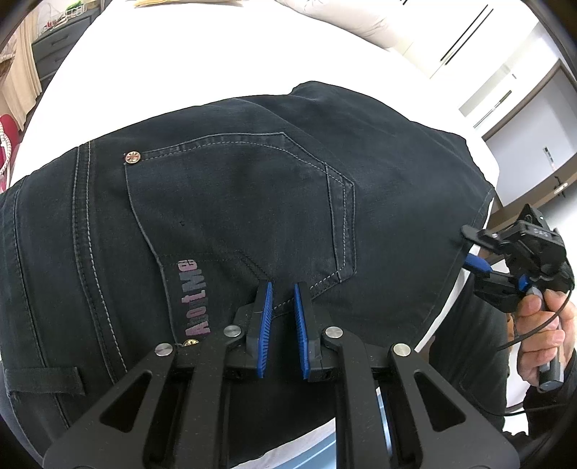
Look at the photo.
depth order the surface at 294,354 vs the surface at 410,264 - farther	the surface at 410,264
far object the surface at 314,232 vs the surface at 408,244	the surface at 408,244
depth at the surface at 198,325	10.1cm
